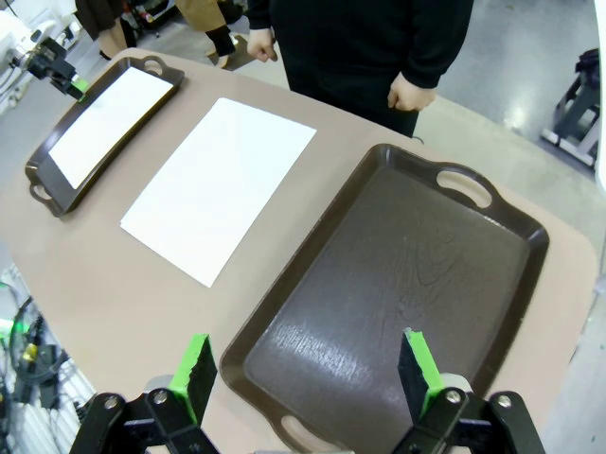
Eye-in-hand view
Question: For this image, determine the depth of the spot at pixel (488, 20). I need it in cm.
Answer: 193.2 centimetres

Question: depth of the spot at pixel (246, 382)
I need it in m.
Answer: 0.385 metres

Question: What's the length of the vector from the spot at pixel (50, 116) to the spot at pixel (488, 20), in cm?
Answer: 360.3 centimetres

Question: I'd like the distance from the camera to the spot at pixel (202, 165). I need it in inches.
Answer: 21.2 inches

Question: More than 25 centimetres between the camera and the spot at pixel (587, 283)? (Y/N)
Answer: Y

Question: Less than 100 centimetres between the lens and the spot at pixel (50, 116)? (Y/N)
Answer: N

